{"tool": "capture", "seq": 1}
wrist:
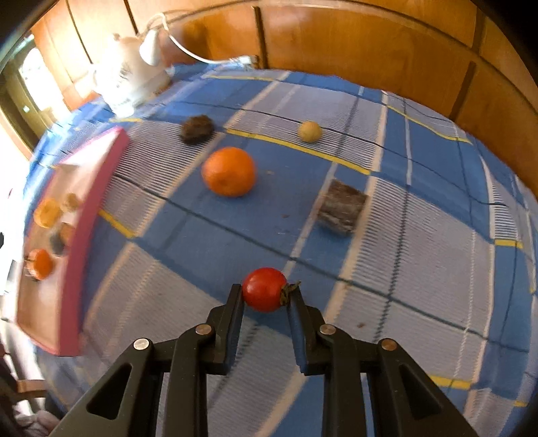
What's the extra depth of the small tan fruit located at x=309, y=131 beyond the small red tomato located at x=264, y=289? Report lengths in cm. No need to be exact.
8 centimeters
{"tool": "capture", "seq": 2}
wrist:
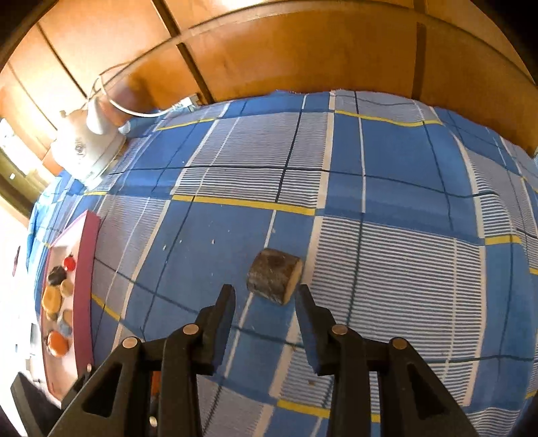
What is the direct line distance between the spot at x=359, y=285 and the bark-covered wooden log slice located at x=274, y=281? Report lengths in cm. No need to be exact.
6 centimeters
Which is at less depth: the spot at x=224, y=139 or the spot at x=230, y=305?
the spot at x=230, y=305
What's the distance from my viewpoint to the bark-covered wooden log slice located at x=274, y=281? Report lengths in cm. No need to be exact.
12 centimeters
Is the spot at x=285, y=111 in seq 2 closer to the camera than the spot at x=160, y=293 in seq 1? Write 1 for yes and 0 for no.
0
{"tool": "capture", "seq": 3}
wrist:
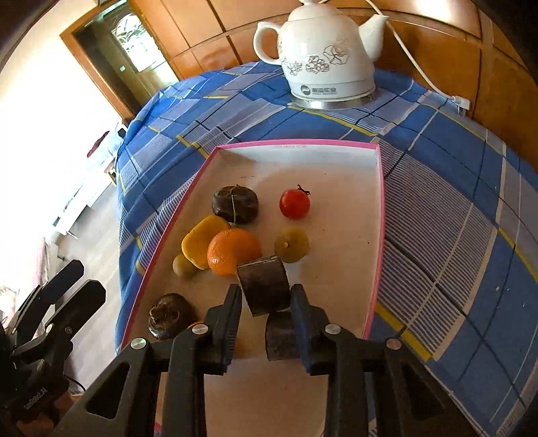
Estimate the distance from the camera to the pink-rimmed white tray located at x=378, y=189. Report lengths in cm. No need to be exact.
14 centimeters
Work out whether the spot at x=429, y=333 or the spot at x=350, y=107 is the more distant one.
the spot at x=350, y=107
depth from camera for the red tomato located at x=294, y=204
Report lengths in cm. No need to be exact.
16 centimeters
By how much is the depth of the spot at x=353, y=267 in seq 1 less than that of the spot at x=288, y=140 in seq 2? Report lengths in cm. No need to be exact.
8 centimeters
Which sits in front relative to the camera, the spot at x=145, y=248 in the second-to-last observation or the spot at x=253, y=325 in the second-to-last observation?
the spot at x=253, y=325 in the second-to-last observation
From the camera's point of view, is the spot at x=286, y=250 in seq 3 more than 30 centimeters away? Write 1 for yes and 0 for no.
0
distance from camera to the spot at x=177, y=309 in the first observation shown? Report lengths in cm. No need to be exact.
13 centimeters
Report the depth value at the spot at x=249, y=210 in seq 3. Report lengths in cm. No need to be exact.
18 centimeters
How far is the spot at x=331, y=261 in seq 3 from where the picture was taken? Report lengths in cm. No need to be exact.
15 centimeters
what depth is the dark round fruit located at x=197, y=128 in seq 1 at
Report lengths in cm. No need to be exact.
19 centimeters
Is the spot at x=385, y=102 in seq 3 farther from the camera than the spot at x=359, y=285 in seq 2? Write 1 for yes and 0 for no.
1
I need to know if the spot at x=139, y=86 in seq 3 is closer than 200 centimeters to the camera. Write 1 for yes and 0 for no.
0
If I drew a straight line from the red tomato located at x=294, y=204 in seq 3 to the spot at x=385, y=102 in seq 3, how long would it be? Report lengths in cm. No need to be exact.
25 centimeters
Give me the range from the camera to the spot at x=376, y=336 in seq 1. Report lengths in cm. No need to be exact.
11 centimeters
